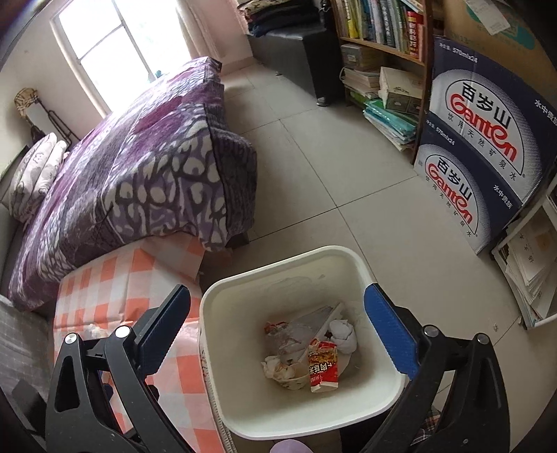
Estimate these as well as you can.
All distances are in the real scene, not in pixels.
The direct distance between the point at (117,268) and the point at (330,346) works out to 0.450 m.
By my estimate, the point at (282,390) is 0.352 m from the camera.
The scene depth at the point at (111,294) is 0.312 m.
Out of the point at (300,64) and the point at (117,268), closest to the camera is the point at (117,268).
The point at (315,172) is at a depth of 0.706 m.
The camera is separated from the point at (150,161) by 0.349 m.
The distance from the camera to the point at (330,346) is 0.337 m.
